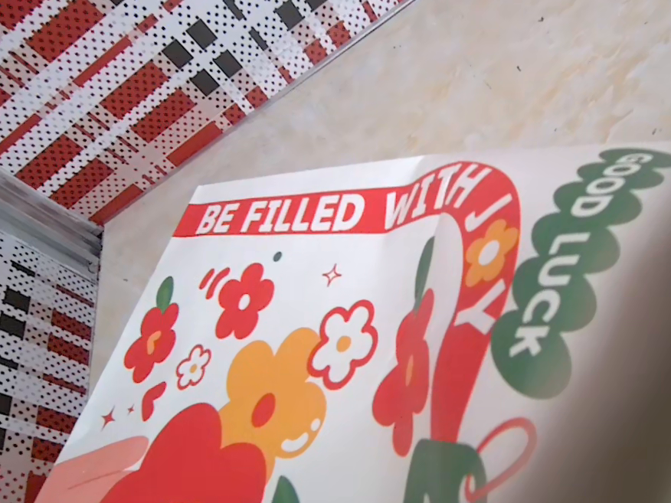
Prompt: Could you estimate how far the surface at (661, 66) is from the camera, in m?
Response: 0.310 metres

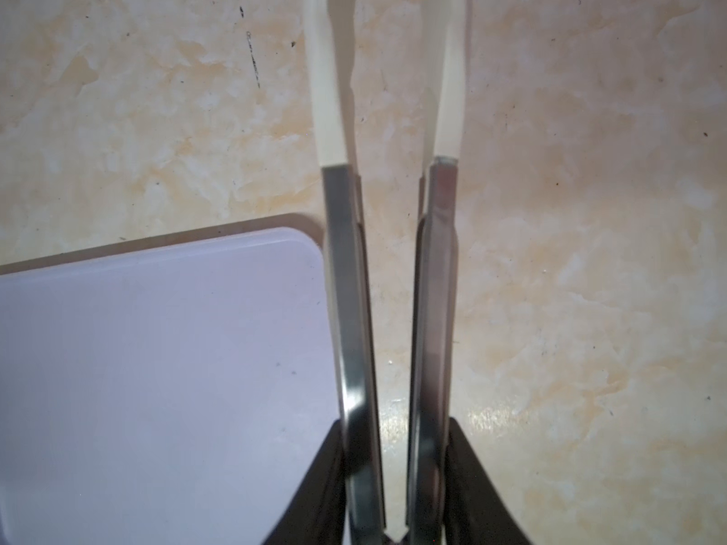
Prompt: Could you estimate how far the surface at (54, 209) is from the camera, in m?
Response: 0.303 metres

